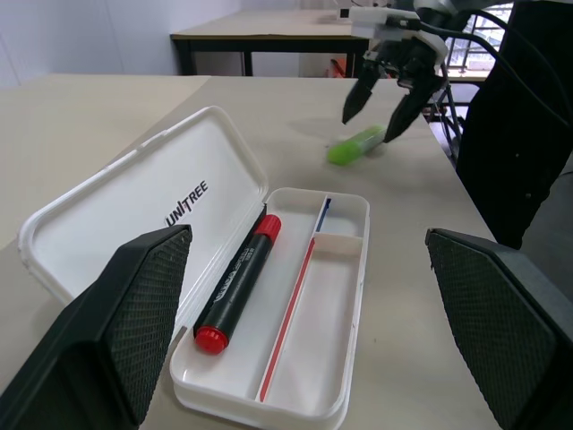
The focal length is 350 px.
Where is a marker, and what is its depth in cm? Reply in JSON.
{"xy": [216, 331], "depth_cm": 18.8}
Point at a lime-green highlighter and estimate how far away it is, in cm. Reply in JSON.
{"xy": [354, 147], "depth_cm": 39.3}
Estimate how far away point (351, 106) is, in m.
0.39
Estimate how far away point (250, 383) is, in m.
0.18
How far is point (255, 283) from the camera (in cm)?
23.9
